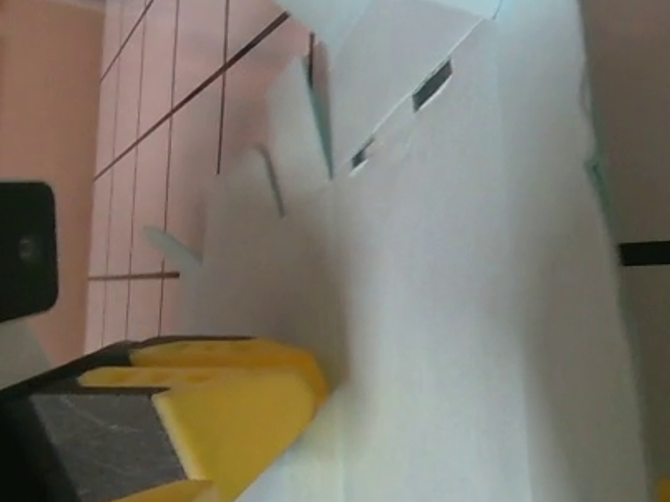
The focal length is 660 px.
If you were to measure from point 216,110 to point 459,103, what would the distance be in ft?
0.660

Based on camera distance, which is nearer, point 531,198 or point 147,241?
point 531,198

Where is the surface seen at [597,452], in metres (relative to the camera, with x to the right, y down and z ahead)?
(0.046, 0.035, 0.110)

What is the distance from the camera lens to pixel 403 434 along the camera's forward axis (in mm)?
167

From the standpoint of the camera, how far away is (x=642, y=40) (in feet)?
0.368

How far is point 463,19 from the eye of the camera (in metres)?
0.156

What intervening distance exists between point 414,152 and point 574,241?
0.062 m

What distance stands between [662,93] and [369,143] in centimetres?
9.7

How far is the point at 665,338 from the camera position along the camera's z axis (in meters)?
0.104

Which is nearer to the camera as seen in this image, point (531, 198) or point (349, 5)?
point (531, 198)

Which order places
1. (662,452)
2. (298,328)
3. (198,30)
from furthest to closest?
(198,30), (298,328), (662,452)

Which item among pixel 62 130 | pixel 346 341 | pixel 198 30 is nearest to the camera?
pixel 346 341

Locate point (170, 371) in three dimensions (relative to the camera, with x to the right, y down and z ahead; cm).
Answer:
(-4.4, 3.3, 18.2)

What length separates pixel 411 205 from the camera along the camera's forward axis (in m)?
0.172

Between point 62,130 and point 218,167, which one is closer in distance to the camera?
point 218,167

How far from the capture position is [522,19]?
0.446ft

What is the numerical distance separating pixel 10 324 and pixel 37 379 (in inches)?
1.34

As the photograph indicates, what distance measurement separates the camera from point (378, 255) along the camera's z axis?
0.607ft

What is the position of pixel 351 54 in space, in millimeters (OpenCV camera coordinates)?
(6, -62, 208)

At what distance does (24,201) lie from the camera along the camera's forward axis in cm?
21.1

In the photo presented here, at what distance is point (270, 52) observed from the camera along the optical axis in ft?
0.898

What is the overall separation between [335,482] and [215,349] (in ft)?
0.182

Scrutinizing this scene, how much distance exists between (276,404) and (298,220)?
8.1 cm
